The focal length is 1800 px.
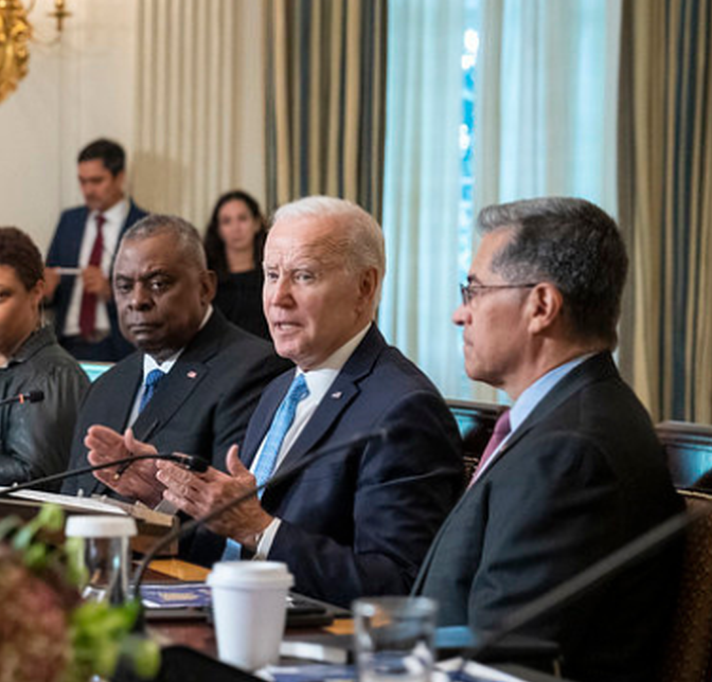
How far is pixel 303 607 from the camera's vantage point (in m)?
2.55

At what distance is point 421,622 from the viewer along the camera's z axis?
61.7 inches

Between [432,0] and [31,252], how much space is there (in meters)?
3.47

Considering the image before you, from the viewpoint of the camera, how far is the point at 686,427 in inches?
113

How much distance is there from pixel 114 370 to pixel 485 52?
4.06m

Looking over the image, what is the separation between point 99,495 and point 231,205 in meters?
3.43

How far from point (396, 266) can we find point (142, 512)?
190 inches

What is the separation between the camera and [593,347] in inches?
111

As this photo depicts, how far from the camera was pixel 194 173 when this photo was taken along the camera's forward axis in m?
7.92

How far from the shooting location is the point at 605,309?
2.83 m

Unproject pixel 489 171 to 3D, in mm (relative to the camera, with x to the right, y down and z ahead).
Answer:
(605, -768, 8233)

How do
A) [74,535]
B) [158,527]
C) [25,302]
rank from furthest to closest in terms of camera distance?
[25,302] → [158,527] → [74,535]

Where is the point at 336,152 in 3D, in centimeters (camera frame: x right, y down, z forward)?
(-9, -84, 804)

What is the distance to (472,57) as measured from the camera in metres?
8.28

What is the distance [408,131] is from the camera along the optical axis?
8196 millimetres

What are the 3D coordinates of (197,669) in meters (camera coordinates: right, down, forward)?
(-0.17, 0.34, 1.88)

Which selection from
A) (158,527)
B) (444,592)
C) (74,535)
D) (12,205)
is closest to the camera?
(74,535)

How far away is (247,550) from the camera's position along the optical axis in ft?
10.9

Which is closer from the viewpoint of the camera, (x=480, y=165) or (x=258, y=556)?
(x=258, y=556)

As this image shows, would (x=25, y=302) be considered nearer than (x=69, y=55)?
Yes

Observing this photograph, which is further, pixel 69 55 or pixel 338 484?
pixel 69 55

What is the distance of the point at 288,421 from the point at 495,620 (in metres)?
1.18

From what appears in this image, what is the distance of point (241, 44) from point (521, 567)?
5.78m
